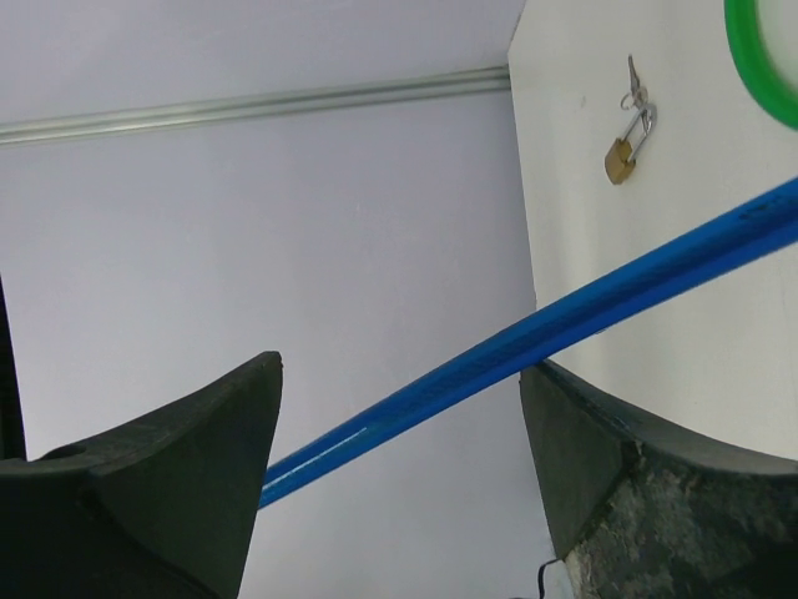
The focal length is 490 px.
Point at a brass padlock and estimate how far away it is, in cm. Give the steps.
Location: (621, 156)
Endpoints: (610, 178), (653, 105)
Size in the image = sqrt((653 - 610)**2 + (178 - 105)**2) = 85 px
True size ~ 6.7 cm
Distance from the camera = focal length * true size / size in the image = 490 * 6.7 / 85 = 38.6 cm
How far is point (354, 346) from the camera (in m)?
0.841
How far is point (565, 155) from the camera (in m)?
0.564
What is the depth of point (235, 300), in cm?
84.3
